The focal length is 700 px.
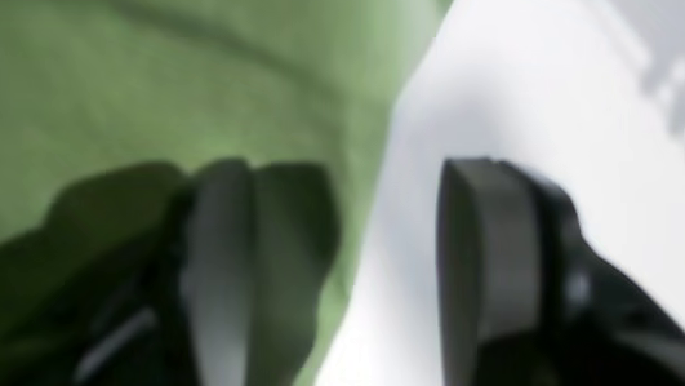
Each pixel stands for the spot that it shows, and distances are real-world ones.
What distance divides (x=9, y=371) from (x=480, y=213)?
0.190ft

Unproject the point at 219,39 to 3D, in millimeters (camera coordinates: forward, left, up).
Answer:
(174, 29, 36)

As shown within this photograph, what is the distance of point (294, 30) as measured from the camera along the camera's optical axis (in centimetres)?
18.2

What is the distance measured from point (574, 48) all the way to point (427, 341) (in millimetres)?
106

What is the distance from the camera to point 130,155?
16.2 centimetres

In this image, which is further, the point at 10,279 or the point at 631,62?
the point at 631,62

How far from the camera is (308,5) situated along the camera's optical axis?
0.604ft

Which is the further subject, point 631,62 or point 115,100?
point 631,62

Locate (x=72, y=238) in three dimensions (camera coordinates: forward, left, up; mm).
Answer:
(154, 58, -10)

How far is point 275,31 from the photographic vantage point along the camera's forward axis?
180mm

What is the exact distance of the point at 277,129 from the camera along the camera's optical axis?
0.582ft

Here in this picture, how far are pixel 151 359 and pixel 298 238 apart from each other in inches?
3.50

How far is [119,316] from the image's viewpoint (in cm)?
8.3

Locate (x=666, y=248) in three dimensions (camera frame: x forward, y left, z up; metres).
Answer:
(0.230, -0.108, -0.019)

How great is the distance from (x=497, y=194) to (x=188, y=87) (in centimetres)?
9.9

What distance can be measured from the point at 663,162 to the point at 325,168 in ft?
0.408

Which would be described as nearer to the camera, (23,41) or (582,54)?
(23,41)

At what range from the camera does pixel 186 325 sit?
8.9 centimetres

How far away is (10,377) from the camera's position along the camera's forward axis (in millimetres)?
71

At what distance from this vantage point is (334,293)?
177mm

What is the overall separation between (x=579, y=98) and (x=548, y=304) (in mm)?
152
